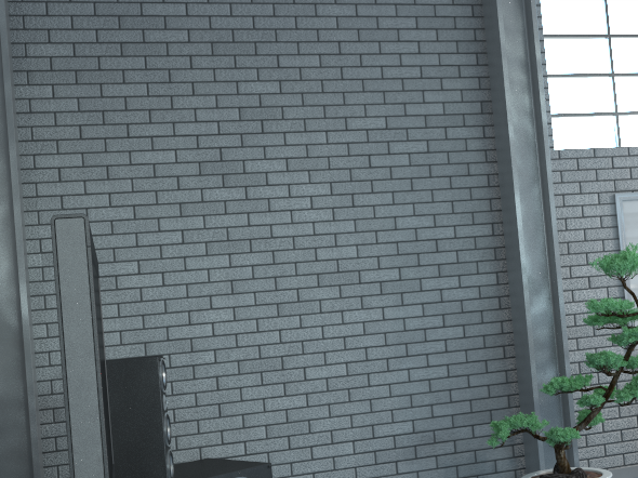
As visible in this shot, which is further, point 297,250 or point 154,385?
point 297,250

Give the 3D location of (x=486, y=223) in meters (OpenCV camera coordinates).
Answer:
(0.97, -0.09, 5.54)

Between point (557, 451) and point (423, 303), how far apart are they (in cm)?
124

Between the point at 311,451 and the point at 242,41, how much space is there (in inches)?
89.2

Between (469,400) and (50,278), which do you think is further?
(469,400)

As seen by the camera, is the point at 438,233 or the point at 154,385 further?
the point at 438,233

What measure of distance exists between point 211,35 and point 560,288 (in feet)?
7.77

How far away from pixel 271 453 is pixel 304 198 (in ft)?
4.58

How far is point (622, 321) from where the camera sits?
441cm

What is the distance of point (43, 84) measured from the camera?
5100 millimetres

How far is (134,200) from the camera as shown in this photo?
5138 mm

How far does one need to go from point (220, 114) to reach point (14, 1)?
1.16 metres

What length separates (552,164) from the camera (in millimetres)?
5654

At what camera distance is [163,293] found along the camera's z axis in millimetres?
5127

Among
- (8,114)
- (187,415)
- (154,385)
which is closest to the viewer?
(154,385)

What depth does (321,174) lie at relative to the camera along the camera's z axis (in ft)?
17.6

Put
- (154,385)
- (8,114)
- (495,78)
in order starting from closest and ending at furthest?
(154,385) → (8,114) → (495,78)

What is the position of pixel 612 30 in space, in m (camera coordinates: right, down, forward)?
(1.88, -1.33, 6.04)

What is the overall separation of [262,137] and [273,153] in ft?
0.33

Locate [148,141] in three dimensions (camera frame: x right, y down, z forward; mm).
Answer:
(-892, -514, 5184)

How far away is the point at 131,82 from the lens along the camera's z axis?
17.0 feet

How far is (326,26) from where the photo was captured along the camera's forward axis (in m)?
5.44

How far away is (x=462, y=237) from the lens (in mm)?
5497
